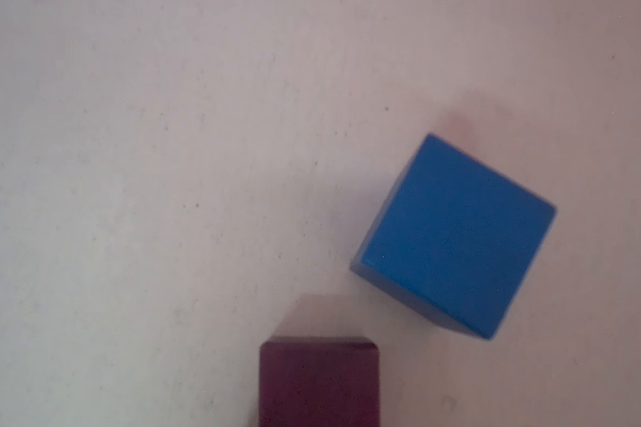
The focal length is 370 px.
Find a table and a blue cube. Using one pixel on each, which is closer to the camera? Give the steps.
Table: at (30, 155), depth ≈ 11.1 cm
Blue cube: at (457, 234), depth ≈ 7.6 cm
Depths: 7.6 < 11.1
Closer: blue cube
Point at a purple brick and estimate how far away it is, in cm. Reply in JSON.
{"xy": [318, 397], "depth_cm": 8.3}
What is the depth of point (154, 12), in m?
0.114
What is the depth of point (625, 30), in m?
0.110
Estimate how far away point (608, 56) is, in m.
0.109
